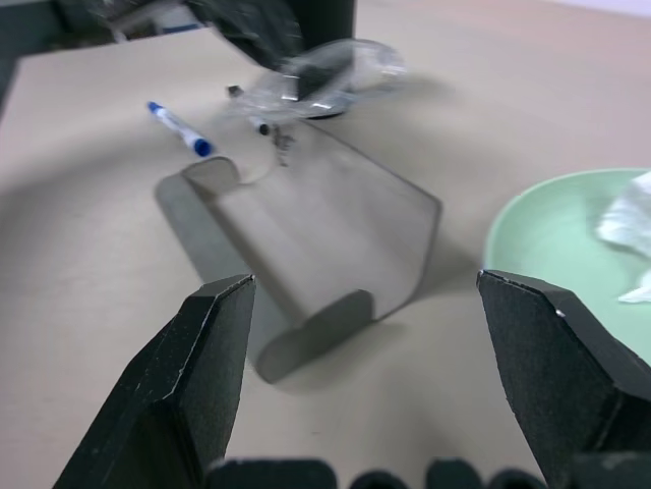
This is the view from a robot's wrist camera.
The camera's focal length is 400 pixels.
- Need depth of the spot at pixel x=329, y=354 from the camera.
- 17.4 centimeters.
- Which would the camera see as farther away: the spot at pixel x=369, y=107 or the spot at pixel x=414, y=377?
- The spot at pixel x=369, y=107.
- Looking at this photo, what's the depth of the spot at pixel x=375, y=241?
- 22.0 centimeters.
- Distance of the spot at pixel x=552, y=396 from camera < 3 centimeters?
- No.
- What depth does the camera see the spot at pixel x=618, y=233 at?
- 20.2 centimeters.
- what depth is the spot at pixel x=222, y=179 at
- 27.0 centimeters.
